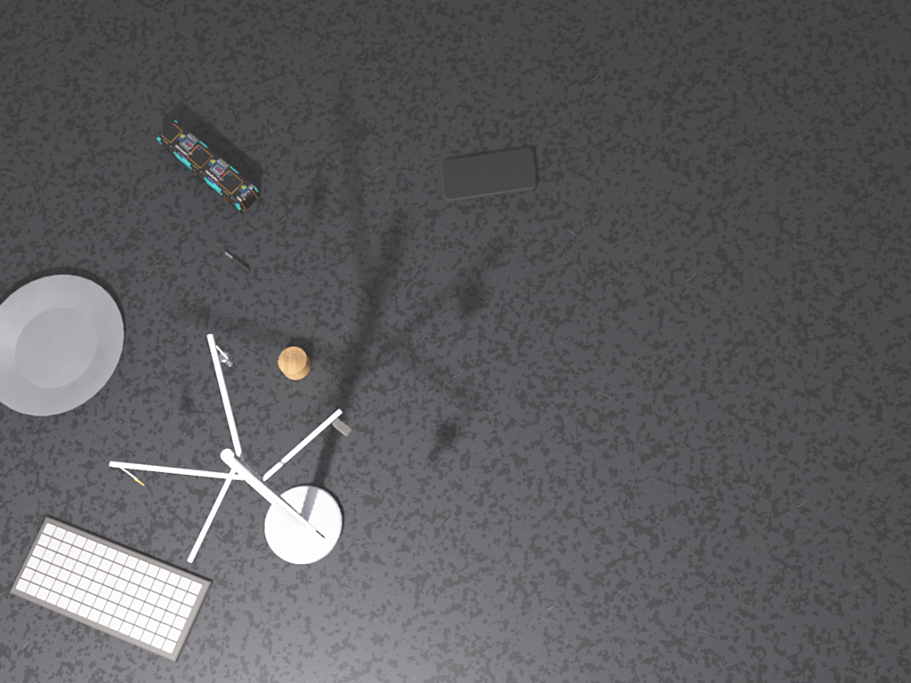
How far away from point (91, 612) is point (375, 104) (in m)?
0.961

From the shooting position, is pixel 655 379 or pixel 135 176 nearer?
pixel 655 379

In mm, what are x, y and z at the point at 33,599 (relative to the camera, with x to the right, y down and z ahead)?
(-659, 403, 2330)

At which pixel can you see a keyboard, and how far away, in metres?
(111,589), 2.316 metres

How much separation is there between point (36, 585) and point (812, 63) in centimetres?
150.3

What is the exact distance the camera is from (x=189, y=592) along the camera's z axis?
229.4 centimetres

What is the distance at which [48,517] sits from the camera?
7.798ft

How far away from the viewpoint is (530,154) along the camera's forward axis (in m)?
2.468

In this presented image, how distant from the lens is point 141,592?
2303 millimetres

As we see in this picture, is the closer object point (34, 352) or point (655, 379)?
point (655, 379)

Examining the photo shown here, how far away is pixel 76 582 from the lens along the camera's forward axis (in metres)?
2.326

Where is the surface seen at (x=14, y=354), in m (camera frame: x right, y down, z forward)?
(-0.737, 0.022, 2.497)

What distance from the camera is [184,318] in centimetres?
247.4

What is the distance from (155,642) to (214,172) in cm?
78.3

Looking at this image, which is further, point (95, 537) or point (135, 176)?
point (135, 176)

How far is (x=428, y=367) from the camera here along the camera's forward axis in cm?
237.5

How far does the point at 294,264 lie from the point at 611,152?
55.6 cm

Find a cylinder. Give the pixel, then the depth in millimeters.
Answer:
[294,363], 2385 millimeters

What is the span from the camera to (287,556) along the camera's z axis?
7.510 feet
